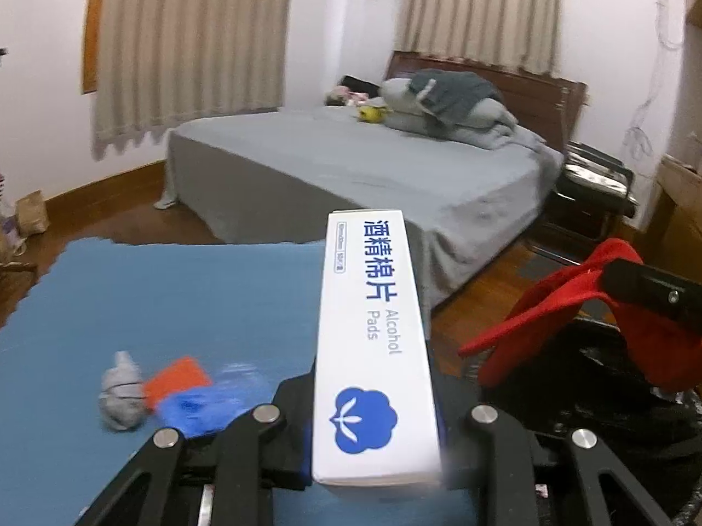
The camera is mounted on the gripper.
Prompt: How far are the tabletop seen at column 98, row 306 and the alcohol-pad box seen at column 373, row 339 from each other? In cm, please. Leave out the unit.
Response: 44.0

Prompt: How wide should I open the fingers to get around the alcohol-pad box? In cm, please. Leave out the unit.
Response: 2.9

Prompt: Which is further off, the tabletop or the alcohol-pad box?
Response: tabletop

